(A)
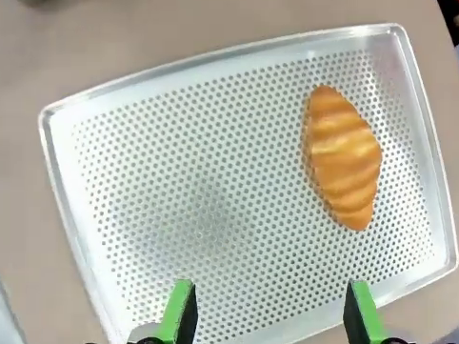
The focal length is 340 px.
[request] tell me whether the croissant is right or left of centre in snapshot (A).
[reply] Right
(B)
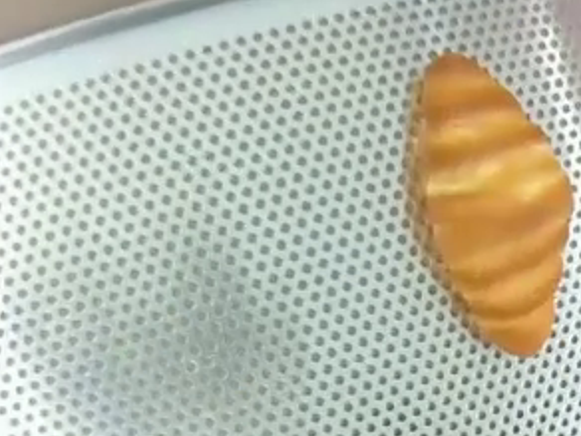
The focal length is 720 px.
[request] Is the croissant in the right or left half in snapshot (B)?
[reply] Right
